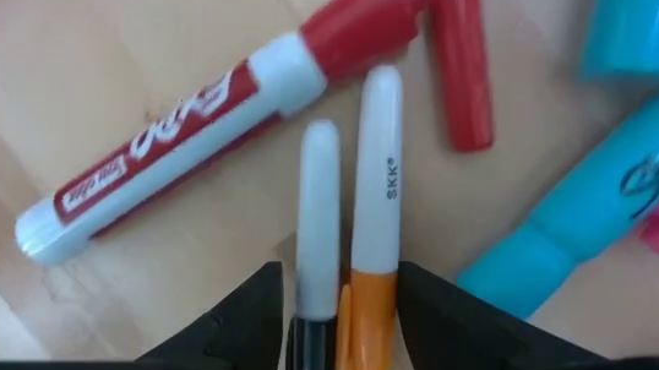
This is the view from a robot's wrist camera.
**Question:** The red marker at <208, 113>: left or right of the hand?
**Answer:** left

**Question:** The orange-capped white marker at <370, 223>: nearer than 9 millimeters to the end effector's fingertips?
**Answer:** no

